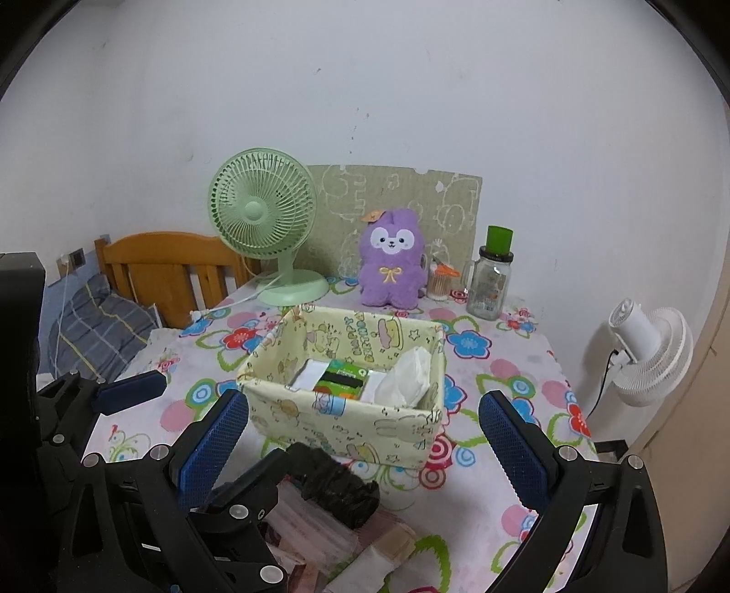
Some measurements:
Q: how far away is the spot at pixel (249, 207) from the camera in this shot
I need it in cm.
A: 43.4 cm, roughly.
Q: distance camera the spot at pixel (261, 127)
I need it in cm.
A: Around 56.6 cm.
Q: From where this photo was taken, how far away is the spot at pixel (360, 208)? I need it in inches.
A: Around 24.8 in.
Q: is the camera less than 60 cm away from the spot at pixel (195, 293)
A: No
